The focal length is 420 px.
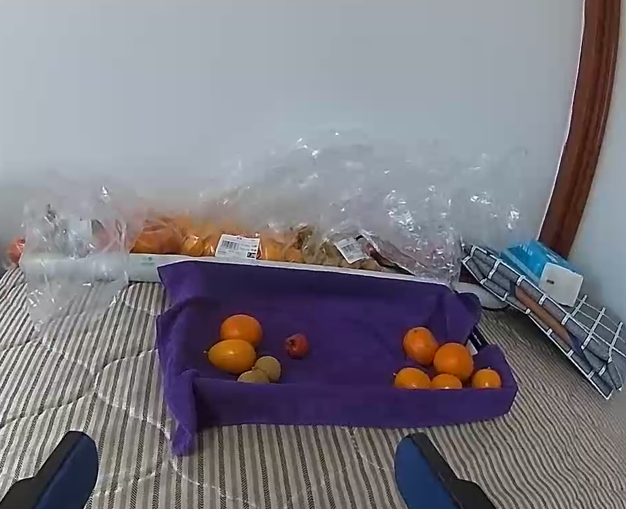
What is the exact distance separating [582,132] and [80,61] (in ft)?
2.877

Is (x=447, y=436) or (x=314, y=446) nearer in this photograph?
(x=314, y=446)

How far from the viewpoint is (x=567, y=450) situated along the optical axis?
34.6 cm

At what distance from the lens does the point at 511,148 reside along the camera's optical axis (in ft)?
2.296

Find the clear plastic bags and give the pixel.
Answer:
(295, 232)

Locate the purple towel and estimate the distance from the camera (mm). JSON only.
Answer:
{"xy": [342, 307], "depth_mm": 499}

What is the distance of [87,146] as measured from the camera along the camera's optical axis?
0.542 meters

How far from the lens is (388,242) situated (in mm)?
584

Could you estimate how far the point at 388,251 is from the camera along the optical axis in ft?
1.882

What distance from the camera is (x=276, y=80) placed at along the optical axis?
571mm

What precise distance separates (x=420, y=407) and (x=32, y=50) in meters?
0.672

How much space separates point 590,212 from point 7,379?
38.03 inches

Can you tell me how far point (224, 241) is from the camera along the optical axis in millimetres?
563

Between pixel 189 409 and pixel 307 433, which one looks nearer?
pixel 189 409

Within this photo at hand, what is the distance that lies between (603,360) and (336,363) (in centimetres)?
37.3

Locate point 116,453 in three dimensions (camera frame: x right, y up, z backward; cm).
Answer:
(-14.5, -14.7, -26.1)

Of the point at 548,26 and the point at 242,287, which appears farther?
the point at 548,26

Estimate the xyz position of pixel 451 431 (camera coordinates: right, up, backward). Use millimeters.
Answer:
(135, -158, -351)

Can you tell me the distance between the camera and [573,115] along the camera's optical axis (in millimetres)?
692
